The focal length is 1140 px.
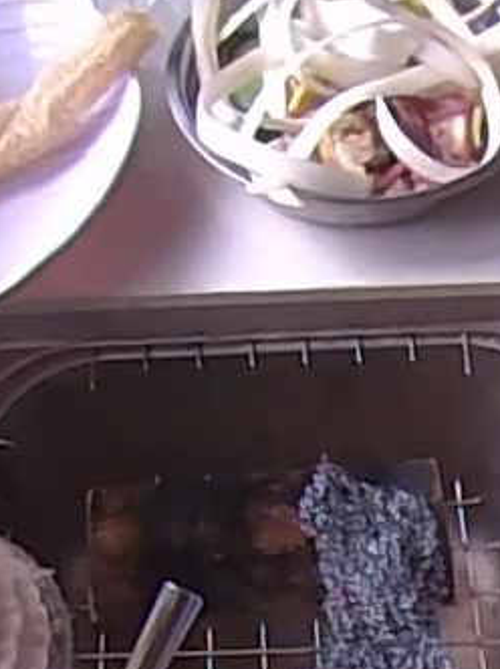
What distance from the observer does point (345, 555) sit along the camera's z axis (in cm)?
60.6

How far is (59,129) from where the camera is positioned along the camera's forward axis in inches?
25.57

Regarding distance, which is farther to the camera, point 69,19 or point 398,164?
point 69,19

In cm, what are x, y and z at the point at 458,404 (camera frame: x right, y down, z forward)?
(11.7, 3.9, 63.3)

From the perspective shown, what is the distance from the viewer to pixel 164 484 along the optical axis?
25.87 inches

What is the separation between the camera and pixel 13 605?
0.588 feet

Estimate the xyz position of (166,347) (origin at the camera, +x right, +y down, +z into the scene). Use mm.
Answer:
(-46, 7, 629)

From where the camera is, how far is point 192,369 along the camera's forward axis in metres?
0.629

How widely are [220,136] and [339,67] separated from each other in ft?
0.284

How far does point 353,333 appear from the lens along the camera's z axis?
24.80 inches

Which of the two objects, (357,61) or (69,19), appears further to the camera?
(69,19)

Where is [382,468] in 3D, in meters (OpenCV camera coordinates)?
(0.078, 0.079, 0.663)

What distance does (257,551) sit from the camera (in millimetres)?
628

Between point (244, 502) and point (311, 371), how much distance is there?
0.278ft

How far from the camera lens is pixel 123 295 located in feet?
2.001

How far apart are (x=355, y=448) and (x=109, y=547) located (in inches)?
5.96

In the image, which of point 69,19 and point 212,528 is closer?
point 212,528

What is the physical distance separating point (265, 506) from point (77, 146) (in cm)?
23.6

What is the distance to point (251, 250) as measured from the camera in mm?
619

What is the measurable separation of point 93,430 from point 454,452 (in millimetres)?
207

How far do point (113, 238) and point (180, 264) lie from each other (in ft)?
0.151
